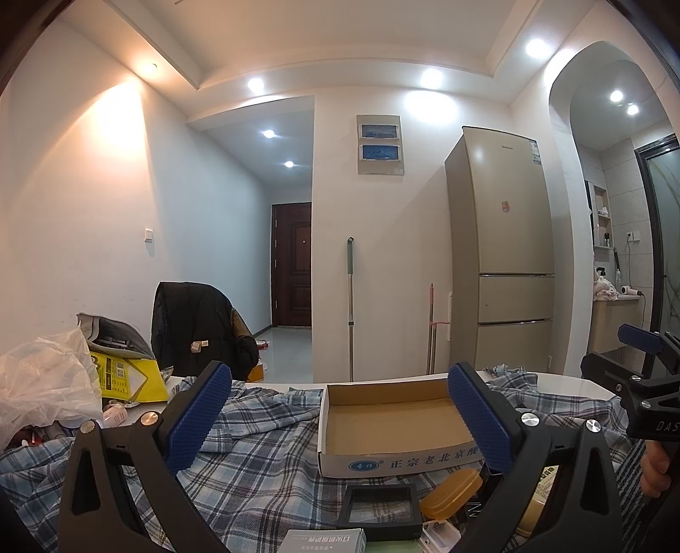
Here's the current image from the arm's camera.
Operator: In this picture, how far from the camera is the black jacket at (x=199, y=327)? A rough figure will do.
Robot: 1297 mm
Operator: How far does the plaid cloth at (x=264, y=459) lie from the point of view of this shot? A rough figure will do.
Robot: 266 mm
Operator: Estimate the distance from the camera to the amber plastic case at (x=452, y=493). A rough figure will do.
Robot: 165 mm
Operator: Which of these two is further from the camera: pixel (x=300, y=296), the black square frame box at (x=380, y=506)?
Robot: pixel (x=300, y=296)
